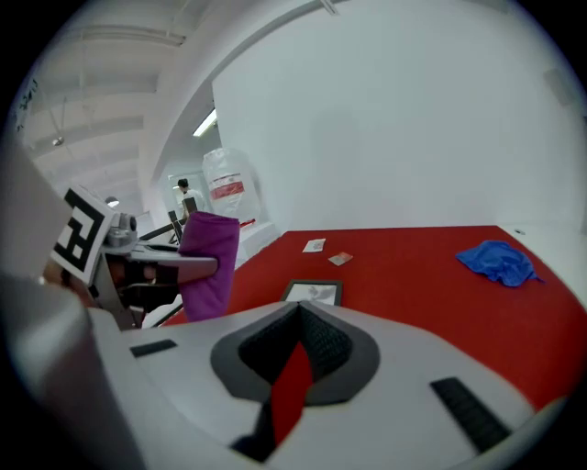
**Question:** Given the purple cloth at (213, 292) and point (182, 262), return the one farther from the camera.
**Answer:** The purple cloth at (213, 292).

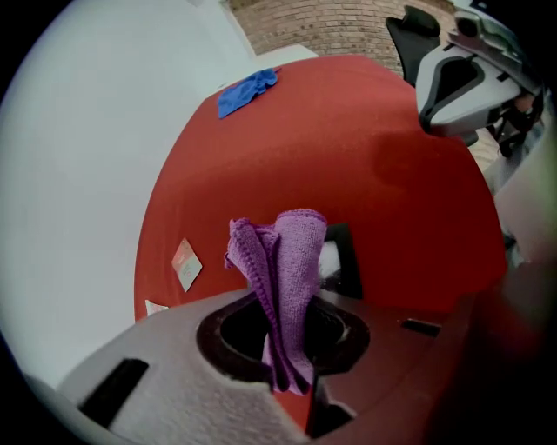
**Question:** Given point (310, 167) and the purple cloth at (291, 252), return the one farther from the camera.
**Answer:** Point (310, 167).

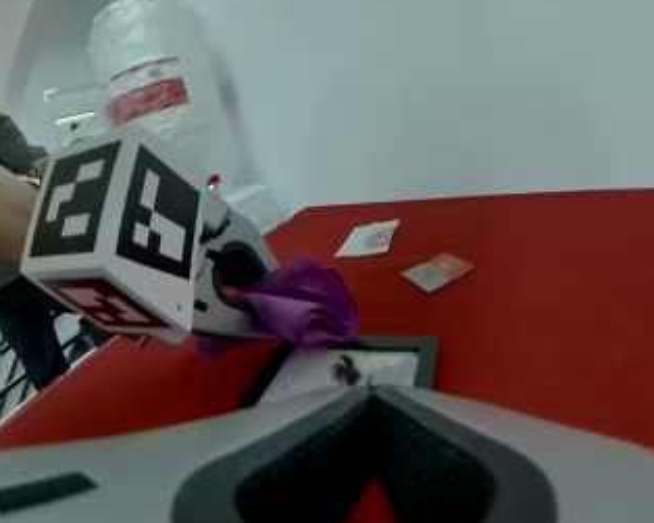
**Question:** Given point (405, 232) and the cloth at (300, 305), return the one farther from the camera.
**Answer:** Point (405, 232).

